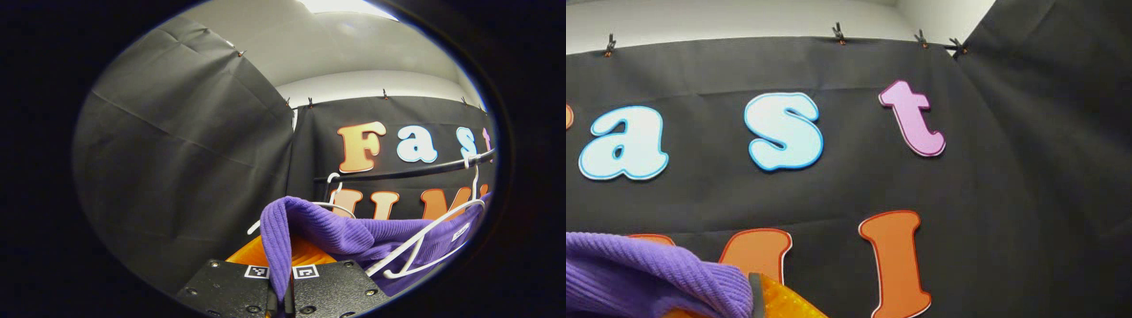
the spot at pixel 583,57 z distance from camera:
26.9 in.
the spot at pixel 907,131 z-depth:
34.2 in.
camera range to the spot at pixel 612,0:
45.5 in.
